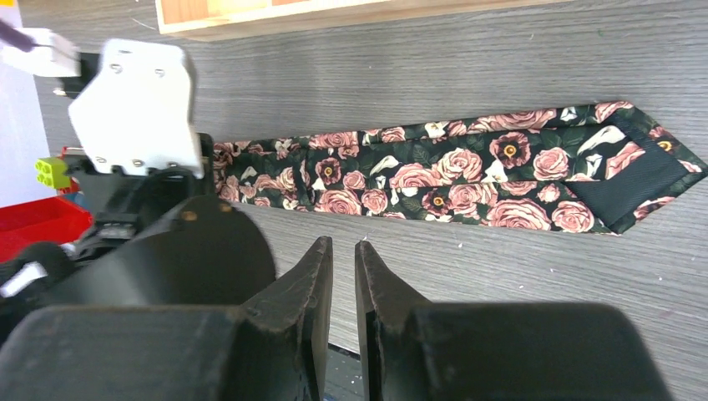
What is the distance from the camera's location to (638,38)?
0.191 metres

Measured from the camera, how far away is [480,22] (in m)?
0.223

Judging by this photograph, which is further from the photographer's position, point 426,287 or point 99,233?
point 426,287

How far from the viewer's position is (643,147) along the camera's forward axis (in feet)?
0.650

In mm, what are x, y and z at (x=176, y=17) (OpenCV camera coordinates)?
(-142, -154, 294)

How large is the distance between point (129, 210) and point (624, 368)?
225 mm

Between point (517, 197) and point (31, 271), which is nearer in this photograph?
point (31, 271)

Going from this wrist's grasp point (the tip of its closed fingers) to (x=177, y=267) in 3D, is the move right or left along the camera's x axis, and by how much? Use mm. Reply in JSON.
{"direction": "left", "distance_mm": 53}

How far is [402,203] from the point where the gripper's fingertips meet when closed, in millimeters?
129

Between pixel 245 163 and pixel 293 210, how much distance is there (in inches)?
2.42

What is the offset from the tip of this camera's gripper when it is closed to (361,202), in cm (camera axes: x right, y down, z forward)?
(1.3, -2.0, 13.7)

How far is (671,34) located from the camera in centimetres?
18.4

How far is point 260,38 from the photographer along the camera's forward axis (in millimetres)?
303

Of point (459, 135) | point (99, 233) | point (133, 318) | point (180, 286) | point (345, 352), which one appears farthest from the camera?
point (345, 352)

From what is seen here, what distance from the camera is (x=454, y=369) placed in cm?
3.1

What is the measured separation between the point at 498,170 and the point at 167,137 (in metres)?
0.201

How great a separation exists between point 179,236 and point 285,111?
0.205 metres

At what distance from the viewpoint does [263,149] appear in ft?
1.053

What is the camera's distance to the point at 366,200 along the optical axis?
28.3 cm

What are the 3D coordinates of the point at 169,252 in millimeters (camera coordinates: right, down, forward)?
(-59, 16, 117)

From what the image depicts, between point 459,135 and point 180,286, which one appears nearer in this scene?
point 180,286

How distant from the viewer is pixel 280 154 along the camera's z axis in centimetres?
30.6

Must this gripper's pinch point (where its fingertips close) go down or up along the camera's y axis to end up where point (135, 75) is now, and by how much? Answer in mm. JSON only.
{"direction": "up", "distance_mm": 82}

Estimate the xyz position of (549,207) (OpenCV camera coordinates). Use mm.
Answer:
(126, 2, 226)

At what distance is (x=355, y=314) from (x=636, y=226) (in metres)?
0.218

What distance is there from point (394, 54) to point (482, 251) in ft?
0.503

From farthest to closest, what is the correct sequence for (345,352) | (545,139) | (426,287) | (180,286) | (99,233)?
(345,352), (426,287), (545,139), (99,233), (180,286)
